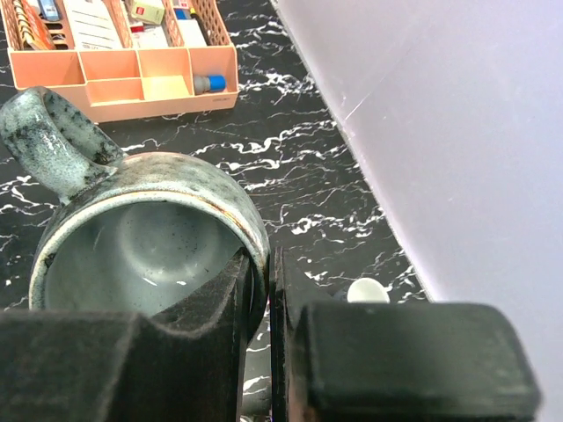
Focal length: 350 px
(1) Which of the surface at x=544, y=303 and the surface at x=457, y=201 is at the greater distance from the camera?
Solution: the surface at x=457, y=201
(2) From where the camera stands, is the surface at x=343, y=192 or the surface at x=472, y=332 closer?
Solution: the surface at x=472, y=332
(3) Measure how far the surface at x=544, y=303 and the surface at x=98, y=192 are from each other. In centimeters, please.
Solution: 59.4 cm
